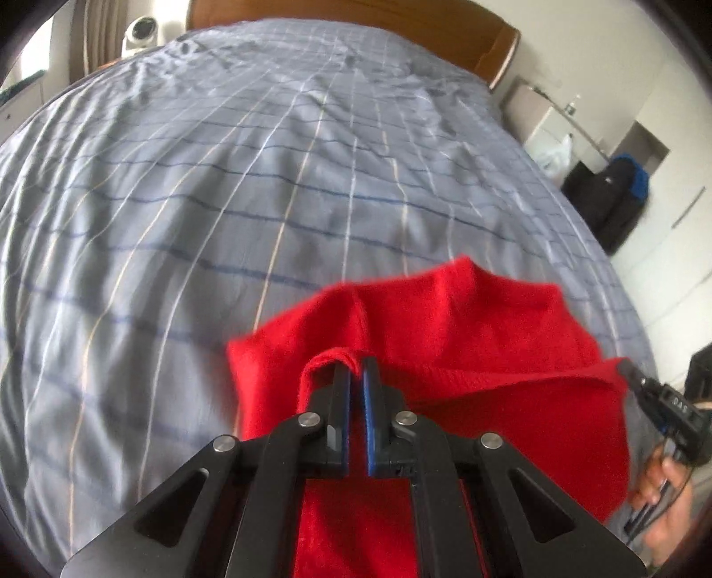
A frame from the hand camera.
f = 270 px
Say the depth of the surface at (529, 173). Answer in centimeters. 49.3 centimeters
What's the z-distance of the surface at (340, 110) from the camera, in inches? 13.8 inches
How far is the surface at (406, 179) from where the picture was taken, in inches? 10.8 inches
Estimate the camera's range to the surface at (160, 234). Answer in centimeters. 14.7 centimeters
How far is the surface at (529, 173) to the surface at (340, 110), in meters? 0.449 meters
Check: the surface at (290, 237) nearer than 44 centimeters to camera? Yes
